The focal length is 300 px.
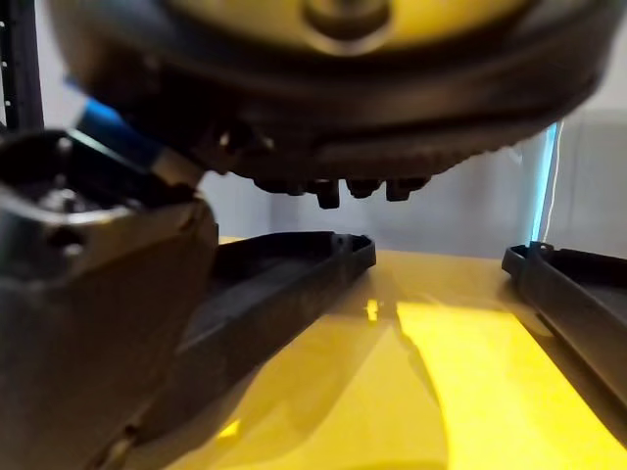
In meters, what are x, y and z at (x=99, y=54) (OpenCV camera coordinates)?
(-0.039, -0.033, 0.052)

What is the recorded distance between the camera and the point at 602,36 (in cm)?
4.9

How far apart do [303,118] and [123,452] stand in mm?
83

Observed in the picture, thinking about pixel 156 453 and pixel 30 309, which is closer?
pixel 30 309

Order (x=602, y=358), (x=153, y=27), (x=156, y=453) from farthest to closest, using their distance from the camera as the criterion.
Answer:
(x=602, y=358) → (x=156, y=453) → (x=153, y=27)

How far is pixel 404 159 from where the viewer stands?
0.230 ft

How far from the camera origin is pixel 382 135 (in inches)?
2.45

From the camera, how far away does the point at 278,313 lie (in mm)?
135

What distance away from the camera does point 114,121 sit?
0.196 ft

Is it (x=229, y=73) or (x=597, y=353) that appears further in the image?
(x=597, y=353)

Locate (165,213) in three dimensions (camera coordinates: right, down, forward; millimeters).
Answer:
(-31, -6, 59)

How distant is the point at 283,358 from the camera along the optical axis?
0.14 meters

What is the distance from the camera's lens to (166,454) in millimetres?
93

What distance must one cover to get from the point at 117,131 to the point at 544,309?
193 millimetres

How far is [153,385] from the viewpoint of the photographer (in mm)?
64

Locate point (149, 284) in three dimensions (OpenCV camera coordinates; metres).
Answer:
(-0.034, 0.008, 0.059)

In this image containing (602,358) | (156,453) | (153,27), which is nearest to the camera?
(153,27)

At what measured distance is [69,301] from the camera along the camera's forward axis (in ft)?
0.16

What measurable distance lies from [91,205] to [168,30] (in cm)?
3.4

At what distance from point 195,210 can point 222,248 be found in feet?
0.53

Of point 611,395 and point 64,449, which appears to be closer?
point 64,449

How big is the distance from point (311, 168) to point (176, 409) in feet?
0.29

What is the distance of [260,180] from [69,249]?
0.173ft
